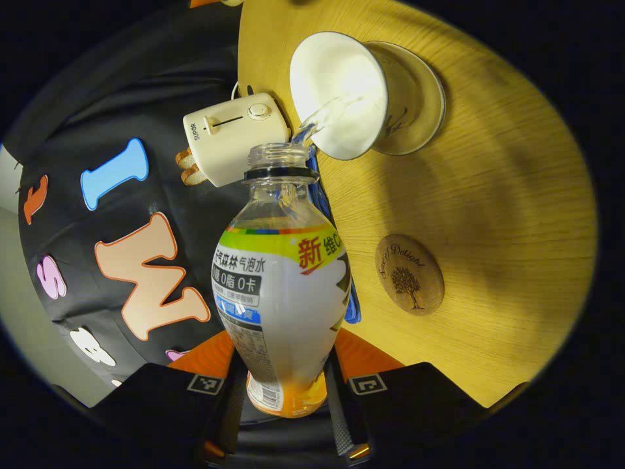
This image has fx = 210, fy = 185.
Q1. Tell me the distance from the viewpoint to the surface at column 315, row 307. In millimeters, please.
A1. 71 mm.

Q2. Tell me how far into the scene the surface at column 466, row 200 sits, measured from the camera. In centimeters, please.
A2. 10.2 cm.

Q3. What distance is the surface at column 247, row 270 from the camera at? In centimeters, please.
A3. 6.8 cm.

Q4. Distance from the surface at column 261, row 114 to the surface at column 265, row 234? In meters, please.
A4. 0.304 m.

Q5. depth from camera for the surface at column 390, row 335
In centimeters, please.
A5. 27.5 cm.

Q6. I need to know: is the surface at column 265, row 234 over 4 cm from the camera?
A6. Yes.

